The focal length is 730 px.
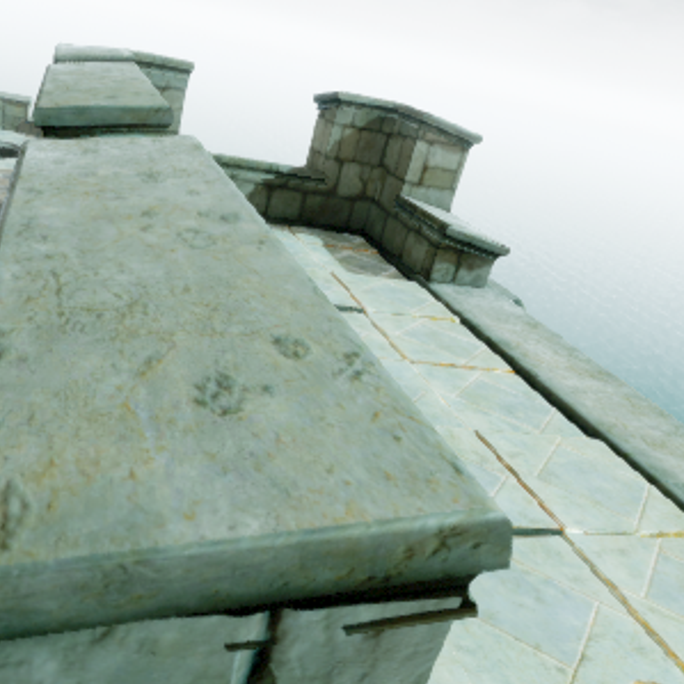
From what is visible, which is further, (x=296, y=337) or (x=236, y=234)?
(x=236, y=234)

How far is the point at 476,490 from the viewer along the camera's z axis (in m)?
0.85

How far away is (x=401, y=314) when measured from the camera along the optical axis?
589cm

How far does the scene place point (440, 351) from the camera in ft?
17.6

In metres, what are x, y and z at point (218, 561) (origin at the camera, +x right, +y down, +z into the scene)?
(-0.13, 0.22, 0.72)

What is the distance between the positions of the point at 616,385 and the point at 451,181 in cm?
296

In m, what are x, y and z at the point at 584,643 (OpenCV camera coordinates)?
(0.88, 1.13, 2.91)

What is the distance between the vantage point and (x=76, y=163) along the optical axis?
7.16 feet

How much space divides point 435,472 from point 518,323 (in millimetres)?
5556

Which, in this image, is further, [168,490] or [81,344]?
[81,344]

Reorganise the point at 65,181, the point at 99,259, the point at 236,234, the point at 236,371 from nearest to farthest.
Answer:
the point at 236,371 → the point at 99,259 → the point at 236,234 → the point at 65,181

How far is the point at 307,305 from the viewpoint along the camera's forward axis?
1.28 meters

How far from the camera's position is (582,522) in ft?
12.0

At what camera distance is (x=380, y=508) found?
795 mm

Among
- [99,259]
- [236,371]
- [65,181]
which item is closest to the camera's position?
[236,371]

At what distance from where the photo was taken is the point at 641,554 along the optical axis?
3589mm

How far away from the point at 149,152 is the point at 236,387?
1626 millimetres

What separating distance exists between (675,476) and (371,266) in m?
3.45

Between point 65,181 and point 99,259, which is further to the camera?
point 65,181

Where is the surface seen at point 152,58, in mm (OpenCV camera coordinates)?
(-1782, -2640, 6618)

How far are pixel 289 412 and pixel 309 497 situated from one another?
0.18 meters

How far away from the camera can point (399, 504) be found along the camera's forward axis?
2.64 ft

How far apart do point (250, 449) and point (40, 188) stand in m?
1.36
